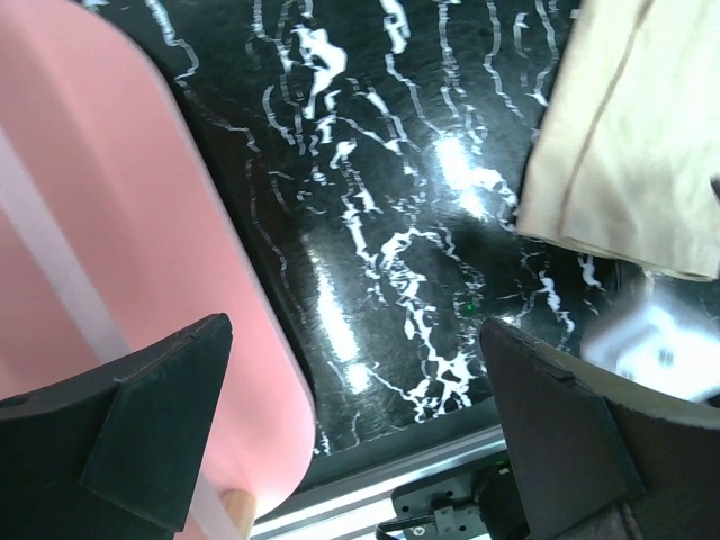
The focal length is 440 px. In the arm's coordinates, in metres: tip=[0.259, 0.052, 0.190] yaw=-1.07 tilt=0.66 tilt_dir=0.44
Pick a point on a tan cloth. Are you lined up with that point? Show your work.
Tan cloth: at (623, 163)
Going straight down, the gripper lands at: (347, 248)
Error right in the picture ~ 0.198 m
Error up in the picture ~ 0.065 m
Picture right, in the arm's axes = (cos(yaw), sin(yaw)) = (cos(-1.07), sin(-1.07)) = (0.480, -0.877)
Picture up, in the arm's axes = (-sin(yaw), cos(yaw)) = (0.877, 0.480)
Move = error right * picture right + error up * picture up = 0.198 * (0.480, -0.877) + 0.065 * (0.877, 0.480) = (0.152, -0.142) m
Target = tip + move = (0.259, 0.052) + (0.152, -0.142) = (0.411, -0.090) m
Length of the move = sqrt(0.152**2 + (-0.142)**2) = 0.208 m
Lined up (within 0.02 m)? 0.208 >= 0.02, so no
